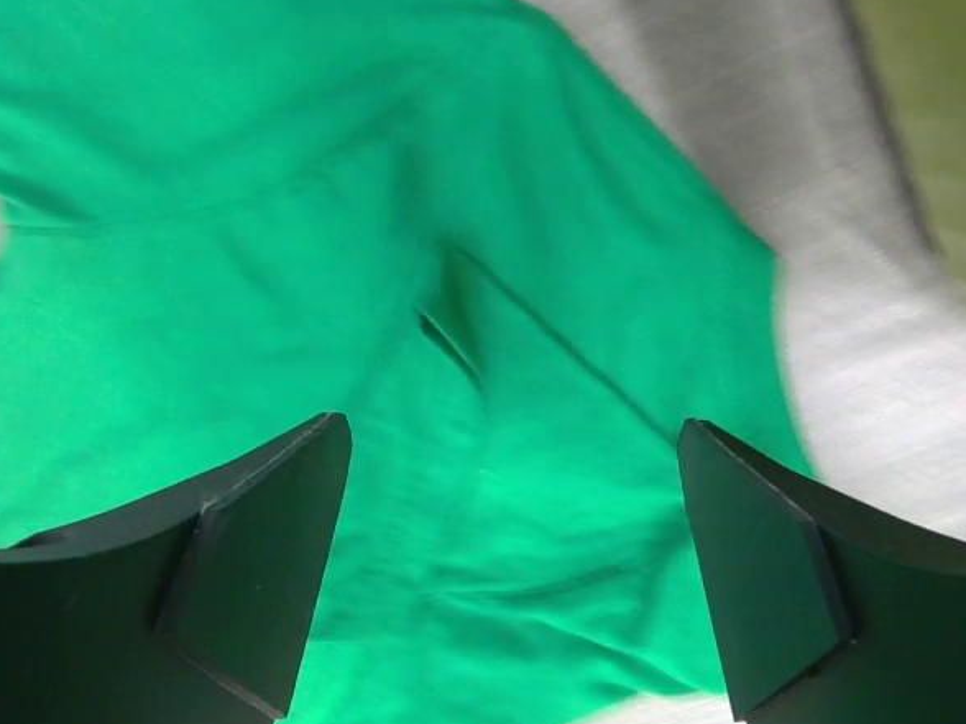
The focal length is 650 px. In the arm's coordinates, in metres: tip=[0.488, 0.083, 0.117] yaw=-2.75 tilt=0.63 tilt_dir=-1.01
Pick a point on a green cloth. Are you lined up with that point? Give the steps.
Green cloth: pixel (309, 186)
Going straight down, the gripper lands at: (544, 340)
Gap right in the picture ≈ -0.086 m
Gap up in the picture ≈ 0.055 m
Picture right, in the arm's axes = (cos(yaw), sin(yaw)) = (cos(-2.75), sin(-2.75)) = (-0.924, -0.382)
Picture up, in the arm's axes = (-sin(yaw), cos(yaw)) = (0.382, -0.924)
Move = gap right × picture right + gap up × picture up = -0.086 × (-0.924, -0.382) + 0.055 × (0.382, -0.924) = (0.100, -0.018) m
Target = tip + move = (0.488, 0.083) + (0.100, -0.018) = (0.588, 0.065) m
Distance to move = √(0.100² + (-0.018)²) = 0.102 m
Lined up (within 0.02 m)? 0.102 ≥ 0.02, so no
